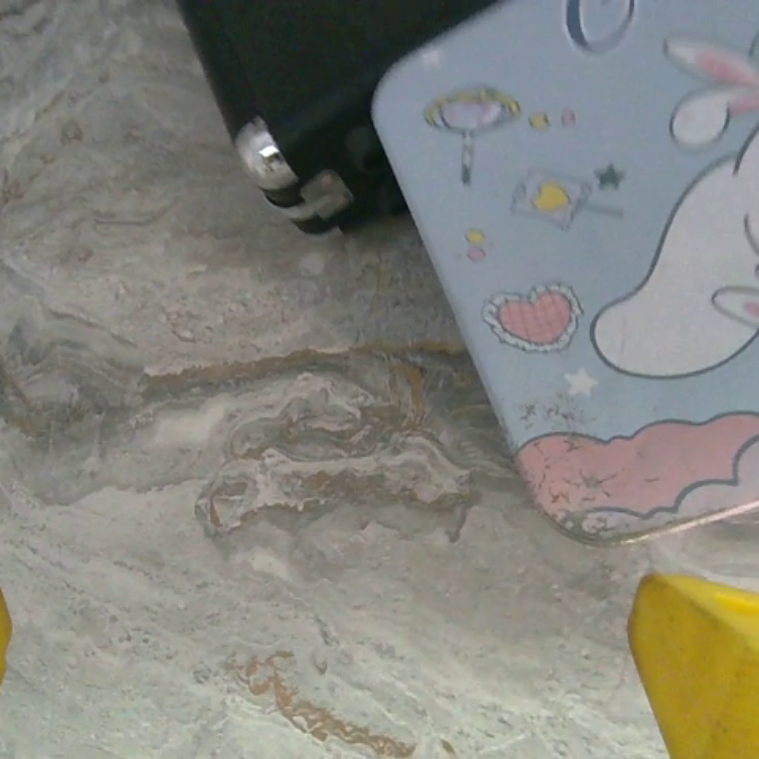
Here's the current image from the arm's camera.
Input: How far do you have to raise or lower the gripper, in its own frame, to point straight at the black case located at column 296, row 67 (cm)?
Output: Up: 7.7 cm
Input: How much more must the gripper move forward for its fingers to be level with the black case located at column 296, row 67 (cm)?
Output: About 14.1 cm
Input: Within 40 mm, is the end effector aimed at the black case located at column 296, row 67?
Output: No
